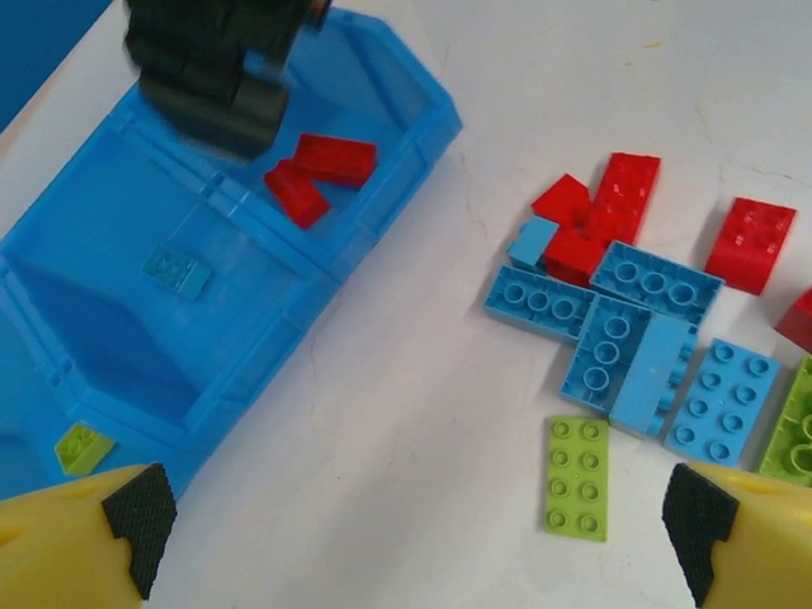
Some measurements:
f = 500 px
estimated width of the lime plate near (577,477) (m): 0.03
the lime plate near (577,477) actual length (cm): 6
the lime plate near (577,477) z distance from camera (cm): 27
